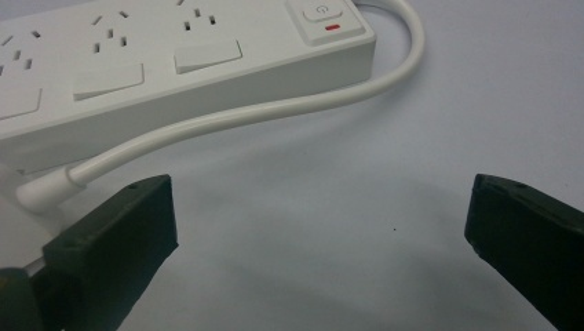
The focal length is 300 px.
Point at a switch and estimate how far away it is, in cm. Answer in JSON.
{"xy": [203, 55], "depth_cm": 13.4}
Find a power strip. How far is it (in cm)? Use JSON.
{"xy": [119, 68], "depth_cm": 13.4}
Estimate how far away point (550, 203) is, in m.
0.068
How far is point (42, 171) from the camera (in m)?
0.135
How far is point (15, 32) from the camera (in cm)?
15.4
